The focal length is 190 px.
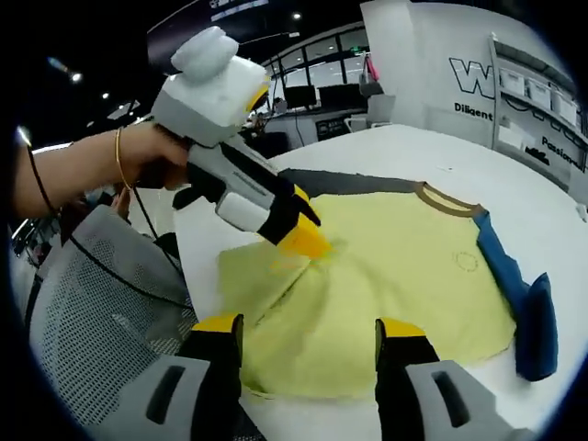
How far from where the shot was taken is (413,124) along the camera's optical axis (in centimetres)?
200.1

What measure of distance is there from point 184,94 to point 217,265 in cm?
22.0

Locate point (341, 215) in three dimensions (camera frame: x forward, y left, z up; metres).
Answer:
(0.282, -0.053, 0.022)

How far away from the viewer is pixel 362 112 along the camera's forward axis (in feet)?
7.10

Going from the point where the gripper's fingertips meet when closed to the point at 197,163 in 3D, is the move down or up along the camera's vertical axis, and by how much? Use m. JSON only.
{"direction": "up", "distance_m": 0.098}

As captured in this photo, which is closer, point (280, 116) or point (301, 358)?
point (301, 358)

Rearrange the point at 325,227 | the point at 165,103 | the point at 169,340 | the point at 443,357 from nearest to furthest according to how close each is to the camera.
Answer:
the point at 165,103 < the point at 443,357 < the point at 169,340 < the point at 325,227

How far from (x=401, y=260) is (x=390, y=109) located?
7.088 feet

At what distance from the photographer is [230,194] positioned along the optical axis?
4.60 inches

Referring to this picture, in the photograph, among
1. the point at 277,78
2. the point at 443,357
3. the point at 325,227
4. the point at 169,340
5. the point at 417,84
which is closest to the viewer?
the point at 443,357

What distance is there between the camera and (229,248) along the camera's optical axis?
0.27 meters

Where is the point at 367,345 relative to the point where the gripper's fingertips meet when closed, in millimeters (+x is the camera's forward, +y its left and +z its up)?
(5, -40, -40)

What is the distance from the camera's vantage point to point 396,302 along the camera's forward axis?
159mm

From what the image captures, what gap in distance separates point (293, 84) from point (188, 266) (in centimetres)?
503.8

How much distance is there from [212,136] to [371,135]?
774 mm

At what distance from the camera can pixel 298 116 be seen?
2.06 m

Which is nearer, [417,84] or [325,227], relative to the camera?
[325,227]

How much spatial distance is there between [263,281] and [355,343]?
11.9cm

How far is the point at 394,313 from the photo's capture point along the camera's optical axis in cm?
15.0

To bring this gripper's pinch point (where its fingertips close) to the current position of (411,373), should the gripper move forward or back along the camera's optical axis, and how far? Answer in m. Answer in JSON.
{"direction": "back", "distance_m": 0.079}

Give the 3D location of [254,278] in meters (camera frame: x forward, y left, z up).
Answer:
(0.214, 0.059, -0.056)

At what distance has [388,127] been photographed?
2.813 feet

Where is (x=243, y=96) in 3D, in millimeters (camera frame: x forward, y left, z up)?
(92, 37, 80)

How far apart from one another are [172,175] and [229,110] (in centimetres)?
7.8

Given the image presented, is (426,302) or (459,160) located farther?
(459,160)

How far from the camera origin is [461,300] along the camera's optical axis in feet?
0.46

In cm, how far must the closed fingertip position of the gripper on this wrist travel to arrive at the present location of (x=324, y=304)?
4.7
